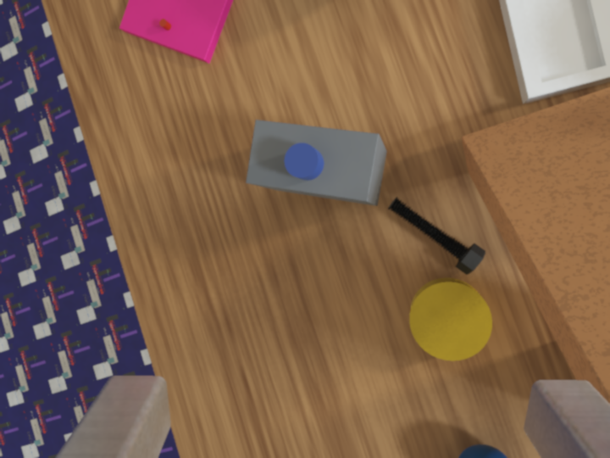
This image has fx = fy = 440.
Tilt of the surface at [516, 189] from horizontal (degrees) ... 49°
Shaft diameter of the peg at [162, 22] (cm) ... 0.7cm
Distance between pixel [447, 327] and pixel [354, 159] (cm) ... 13.3cm
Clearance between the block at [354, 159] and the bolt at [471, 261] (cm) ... 0.9cm
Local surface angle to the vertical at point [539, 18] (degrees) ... 90°
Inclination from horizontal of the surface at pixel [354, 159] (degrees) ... 0°
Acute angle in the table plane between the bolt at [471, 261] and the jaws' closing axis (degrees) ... 36°
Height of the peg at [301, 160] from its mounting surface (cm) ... 1.7cm
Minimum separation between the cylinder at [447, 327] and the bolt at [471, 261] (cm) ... 0.6cm
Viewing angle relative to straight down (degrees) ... 15°
